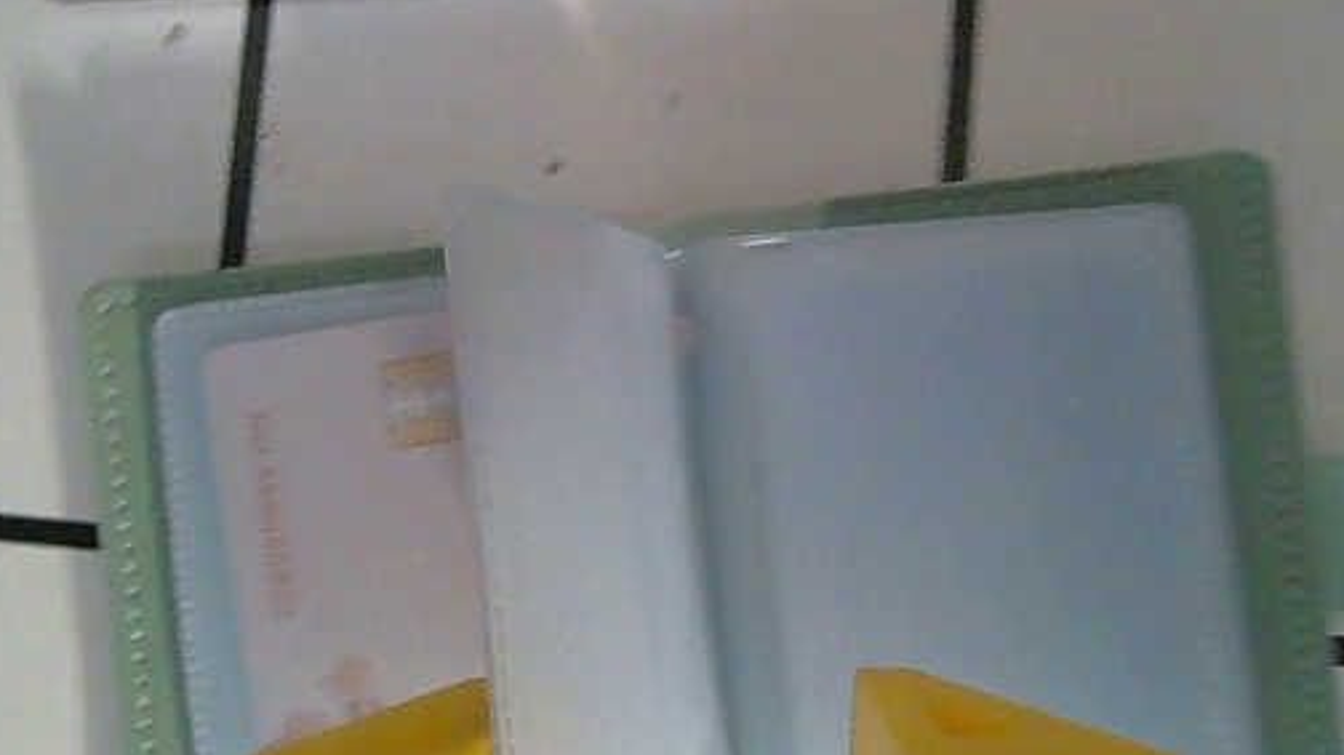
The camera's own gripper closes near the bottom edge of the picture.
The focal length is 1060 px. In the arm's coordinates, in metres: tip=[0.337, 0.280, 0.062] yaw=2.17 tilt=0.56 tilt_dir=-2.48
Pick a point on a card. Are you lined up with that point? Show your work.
Card: pixel (348, 513)
Spot straight below the gripper: (696, 651)
Error right in the image ~ -0.044 m
Error up in the image ~ 0.018 m
Image right, in the arm's axes = (cos(yaw), sin(yaw)) = (cos(2.17), sin(2.17)) = (-0.564, 0.826)
Image up, in the arm's axes = (-sin(yaw), cos(yaw)) = (-0.826, -0.564)
Move = error right * image right + error up * image up = -0.044 * (-0.564, 0.826) + 0.018 * (-0.826, -0.564) = (0.010, -0.046) m
Target = tip + move = (0.337, 0.280) + (0.010, -0.046) = (0.347, 0.234) m
Distance to move = sqrt(0.010**2 + (-0.046)**2) = 0.047 m
Lined up (within 0.02 m)? 0.047 >= 0.02, so no
